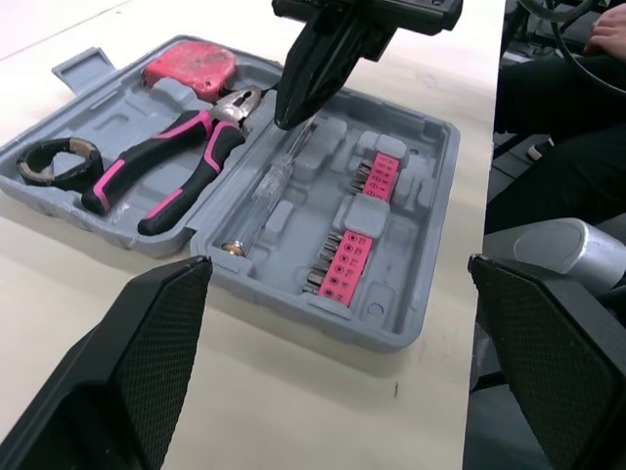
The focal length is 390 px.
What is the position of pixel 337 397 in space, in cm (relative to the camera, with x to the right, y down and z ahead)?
(1.1, 7.0, 16.7)

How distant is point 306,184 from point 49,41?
27.1 centimetres

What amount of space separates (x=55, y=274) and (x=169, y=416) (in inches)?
5.82

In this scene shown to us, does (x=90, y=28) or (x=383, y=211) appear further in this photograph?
(x=90, y=28)

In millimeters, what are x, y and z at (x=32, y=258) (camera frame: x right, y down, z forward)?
(-138, 11, 189)

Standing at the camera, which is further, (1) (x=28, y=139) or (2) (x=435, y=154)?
(2) (x=435, y=154)

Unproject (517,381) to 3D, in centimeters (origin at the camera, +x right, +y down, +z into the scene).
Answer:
(4.3, 3.1, 8.0)

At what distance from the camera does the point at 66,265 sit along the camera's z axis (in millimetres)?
189

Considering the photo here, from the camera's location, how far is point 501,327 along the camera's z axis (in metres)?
0.09

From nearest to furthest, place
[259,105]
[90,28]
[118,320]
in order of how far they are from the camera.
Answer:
[118,320] → [259,105] → [90,28]

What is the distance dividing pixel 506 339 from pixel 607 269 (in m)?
0.30

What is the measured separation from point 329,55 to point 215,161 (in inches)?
3.55

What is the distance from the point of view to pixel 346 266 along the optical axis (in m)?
0.20

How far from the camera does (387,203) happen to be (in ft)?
0.77

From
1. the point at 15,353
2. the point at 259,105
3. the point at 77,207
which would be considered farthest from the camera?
the point at 259,105

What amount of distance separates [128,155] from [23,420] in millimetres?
192

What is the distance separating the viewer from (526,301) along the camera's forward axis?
7.7cm

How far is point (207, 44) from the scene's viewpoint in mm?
311

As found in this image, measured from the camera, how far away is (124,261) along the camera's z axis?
0.20 metres

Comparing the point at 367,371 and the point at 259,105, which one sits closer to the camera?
the point at 367,371

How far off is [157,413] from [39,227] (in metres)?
0.18

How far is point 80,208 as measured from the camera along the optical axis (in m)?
0.20

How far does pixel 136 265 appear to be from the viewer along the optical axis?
0.639 ft
